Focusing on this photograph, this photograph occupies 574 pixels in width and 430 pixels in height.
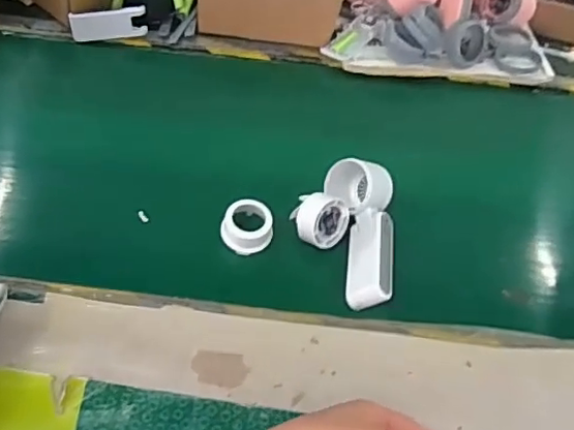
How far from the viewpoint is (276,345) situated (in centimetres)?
54.6

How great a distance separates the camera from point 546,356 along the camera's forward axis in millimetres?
598

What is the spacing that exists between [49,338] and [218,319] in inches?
6.10

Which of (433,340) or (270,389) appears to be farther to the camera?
(433,340)

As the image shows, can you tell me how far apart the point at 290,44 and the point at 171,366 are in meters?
0.51

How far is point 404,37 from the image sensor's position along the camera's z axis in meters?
0.83

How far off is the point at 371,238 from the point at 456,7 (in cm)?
41.7

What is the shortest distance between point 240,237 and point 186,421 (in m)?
0.20

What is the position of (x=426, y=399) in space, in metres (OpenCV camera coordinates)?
(0.118, 0.161, 0.544)

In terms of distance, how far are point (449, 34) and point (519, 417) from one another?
511mm

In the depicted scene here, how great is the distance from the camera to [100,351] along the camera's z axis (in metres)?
0.50

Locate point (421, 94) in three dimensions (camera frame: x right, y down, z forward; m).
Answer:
(0.179, -0.165, 0.861)

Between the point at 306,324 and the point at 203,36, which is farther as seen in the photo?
the point at 203,36

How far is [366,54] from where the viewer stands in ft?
2.78

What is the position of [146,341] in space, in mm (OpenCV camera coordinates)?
(-126, 113, 513)

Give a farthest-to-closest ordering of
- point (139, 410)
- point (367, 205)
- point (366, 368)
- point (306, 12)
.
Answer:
point (306, 12) → point (367, 205) → point (366, 368) → point (139, 410)

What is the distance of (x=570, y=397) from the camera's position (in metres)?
0.57

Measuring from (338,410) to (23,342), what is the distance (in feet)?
0.91

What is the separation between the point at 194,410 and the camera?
49.1 cm

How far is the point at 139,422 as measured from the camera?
475mm

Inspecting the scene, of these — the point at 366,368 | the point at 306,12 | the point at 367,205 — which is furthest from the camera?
the point at 306,12

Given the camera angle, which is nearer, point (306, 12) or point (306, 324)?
point (306, 324)

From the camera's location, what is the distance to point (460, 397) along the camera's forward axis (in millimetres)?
553
